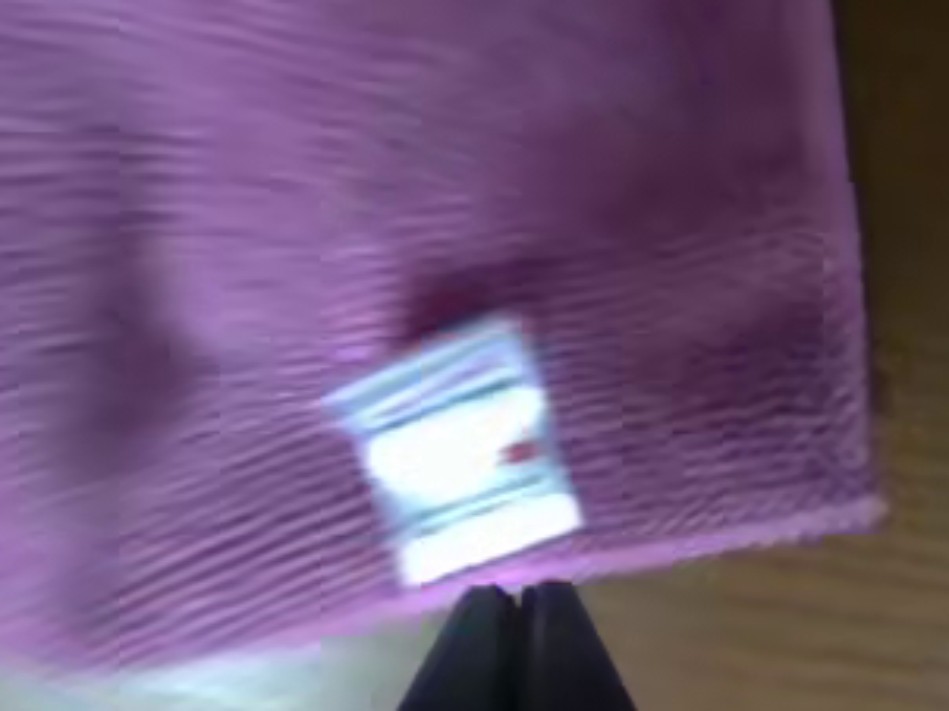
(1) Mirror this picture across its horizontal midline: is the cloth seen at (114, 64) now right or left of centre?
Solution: Left.
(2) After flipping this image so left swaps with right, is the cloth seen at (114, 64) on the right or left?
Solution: Right.
